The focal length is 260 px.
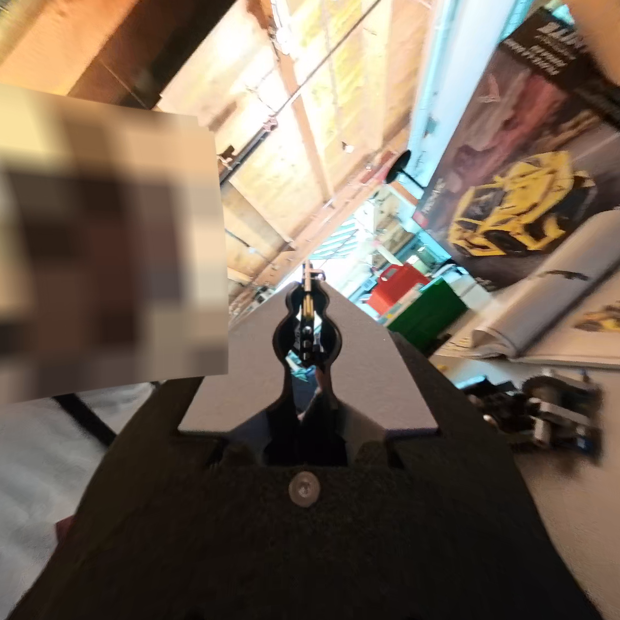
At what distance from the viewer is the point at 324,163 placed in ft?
13.482

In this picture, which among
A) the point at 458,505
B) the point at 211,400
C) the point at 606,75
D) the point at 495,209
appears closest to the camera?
the point at 458,505

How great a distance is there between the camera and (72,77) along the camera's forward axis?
1.450 metres

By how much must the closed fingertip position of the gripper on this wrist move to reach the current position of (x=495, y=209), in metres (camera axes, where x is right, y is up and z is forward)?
(0.308, 0.152, 0.278)

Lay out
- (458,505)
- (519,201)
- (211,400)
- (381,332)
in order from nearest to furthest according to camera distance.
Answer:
1. (458,505)
2. (211,400)
3. (381,332)
4. (519,201)

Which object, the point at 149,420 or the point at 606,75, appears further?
the point at 606,75

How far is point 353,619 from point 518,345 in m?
0.311

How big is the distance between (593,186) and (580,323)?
0.186 metres

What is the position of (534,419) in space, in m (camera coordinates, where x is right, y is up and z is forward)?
(0.149, -0.072, 0.172)

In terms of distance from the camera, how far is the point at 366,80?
3784 millimetres

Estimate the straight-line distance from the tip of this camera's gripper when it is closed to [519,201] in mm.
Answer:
417

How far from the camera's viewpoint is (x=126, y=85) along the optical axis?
1.504 m

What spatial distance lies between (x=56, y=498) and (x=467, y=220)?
2.148 feet

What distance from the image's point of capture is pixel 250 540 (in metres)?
0.043

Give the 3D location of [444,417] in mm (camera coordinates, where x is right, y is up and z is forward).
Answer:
(34, -28, 67)

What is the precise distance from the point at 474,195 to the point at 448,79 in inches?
210.85

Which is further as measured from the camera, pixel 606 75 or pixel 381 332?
pixel 606 75

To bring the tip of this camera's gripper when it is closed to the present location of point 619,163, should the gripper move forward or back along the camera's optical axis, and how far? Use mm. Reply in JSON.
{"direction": "forward", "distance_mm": 118}

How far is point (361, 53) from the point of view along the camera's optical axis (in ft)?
11.225

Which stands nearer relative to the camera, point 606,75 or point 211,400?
point 211,400

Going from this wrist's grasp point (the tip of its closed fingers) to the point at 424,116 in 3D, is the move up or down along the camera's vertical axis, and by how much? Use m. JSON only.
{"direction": "up", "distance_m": 3.098}

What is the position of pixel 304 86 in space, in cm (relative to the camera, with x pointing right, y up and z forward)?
(-5.7, 226.3, 263.6)

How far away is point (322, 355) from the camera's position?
13.4cm

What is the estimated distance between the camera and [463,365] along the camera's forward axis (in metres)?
0.379

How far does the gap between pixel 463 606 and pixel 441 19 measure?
14.545 feet

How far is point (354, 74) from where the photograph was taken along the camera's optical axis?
3596 millimetres

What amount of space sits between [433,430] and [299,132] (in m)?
4.449
